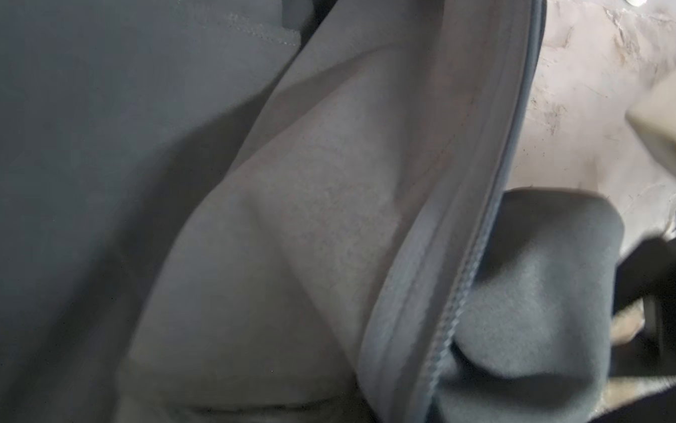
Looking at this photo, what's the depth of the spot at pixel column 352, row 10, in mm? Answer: 162 millimetres
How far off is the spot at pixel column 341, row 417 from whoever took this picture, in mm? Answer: 76 millimetres
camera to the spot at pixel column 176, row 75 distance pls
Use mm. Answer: 132 millimetres
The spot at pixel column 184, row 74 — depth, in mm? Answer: 134 millimetres
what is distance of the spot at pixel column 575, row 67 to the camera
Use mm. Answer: 275 millimetres
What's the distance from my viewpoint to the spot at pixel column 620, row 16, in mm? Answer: 304 millimetres
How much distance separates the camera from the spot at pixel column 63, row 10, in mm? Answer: 118 millimetres
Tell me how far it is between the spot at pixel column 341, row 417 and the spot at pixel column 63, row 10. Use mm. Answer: 140 millimetres
